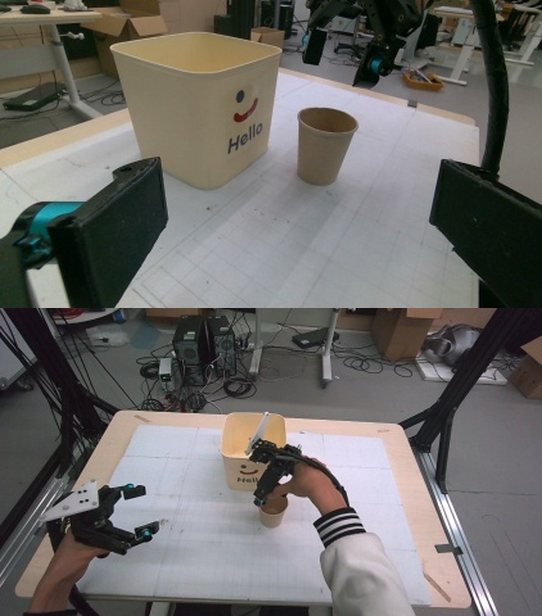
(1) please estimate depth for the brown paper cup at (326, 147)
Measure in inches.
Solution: 12.7
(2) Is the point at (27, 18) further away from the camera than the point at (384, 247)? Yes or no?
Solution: yes
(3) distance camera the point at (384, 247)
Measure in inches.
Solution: 11.3
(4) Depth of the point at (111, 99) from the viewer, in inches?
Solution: 80.1
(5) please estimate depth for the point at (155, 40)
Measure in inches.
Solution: 13.9
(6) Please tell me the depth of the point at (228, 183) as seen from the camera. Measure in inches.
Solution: 13.9
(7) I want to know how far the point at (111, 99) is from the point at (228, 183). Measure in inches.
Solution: 81.3
